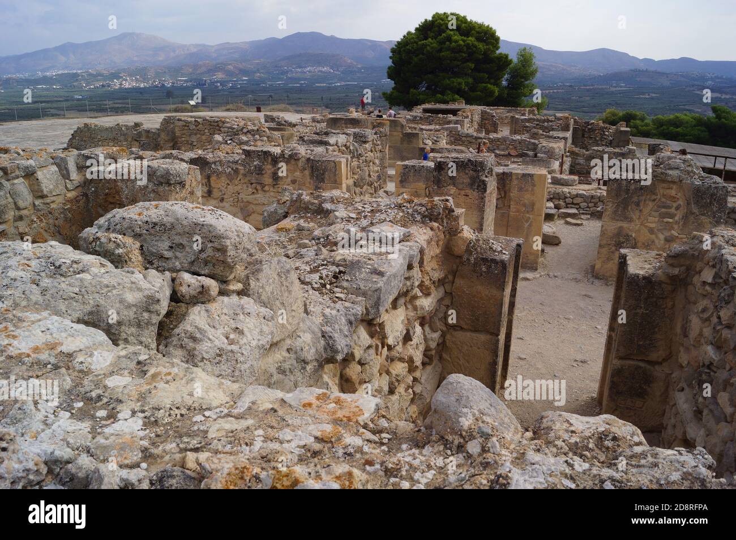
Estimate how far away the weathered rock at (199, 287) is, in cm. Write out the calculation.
Edges: (173, 284), (218, 295)
True size ≈ 25.7 cm
Size in the image = √((218 − 173)² + (295 − 284)²) = 46 px
Focal length ≈ 530 px
Depth = focal length × true size / size in the image = 530 × 25.7 / 46 = 296.1 cm
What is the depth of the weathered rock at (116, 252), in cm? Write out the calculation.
Edges: (78, 242), (143, 258)
True size ≈ 37.4 cm
Size in the image = √((143 − 78)² + (258 − 242)²) = 67 px
Depth = focal length × true size / size in the image = 530 × 37.4 / 67 = 295.9 cm
